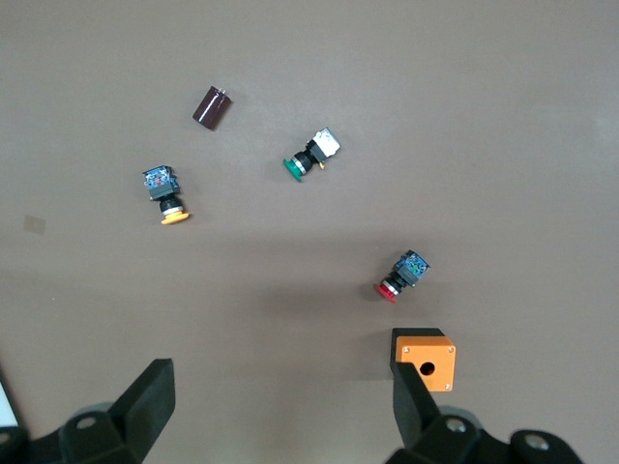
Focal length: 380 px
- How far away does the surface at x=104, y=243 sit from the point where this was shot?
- ~0.559 metres
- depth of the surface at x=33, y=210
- ~0.548 metres
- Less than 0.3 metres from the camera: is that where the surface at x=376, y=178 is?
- no
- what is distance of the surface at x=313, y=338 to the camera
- ~0.590 metres
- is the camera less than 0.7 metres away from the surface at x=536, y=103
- yes
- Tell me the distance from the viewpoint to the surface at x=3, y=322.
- ~0.576 metres
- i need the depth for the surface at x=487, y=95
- ~0.531 metres
